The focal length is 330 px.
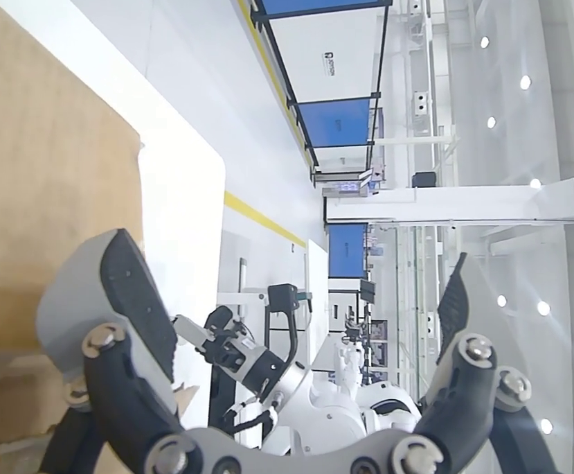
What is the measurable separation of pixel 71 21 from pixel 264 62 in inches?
119.12

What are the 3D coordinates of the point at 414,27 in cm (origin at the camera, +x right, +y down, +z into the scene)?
(237.1, -392.3, 601.5)

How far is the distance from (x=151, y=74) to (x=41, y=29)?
1.337m

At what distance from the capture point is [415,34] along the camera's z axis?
6043 millimetres

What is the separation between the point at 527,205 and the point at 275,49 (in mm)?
4844

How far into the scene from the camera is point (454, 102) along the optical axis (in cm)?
634.3

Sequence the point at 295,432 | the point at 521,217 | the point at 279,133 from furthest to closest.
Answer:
the point at 521,217 > the point at 279,133 > the point at 295,432

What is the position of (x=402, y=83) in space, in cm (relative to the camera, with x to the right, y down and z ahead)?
(218.0, -289.9, 614.9)

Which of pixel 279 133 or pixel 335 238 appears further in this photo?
pixel 335 238

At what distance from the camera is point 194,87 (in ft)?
6.069

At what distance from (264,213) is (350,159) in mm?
3134

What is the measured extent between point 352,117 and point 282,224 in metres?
1.744

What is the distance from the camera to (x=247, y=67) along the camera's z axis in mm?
2624

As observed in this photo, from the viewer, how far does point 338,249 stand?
677.3 cm

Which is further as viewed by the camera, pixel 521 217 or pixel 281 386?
pixel 521 217

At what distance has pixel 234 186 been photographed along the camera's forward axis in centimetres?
241.1

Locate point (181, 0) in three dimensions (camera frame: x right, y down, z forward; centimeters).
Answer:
(-54.0, -120.7, 166.3)

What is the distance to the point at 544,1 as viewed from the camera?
184.91 inches

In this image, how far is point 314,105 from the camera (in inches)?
158.39

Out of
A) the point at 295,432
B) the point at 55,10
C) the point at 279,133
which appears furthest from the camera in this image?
the point at 279,133

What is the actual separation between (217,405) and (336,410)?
129.5cm

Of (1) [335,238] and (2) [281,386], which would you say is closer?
(2) [281,386]

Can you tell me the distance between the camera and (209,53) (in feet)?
6.542
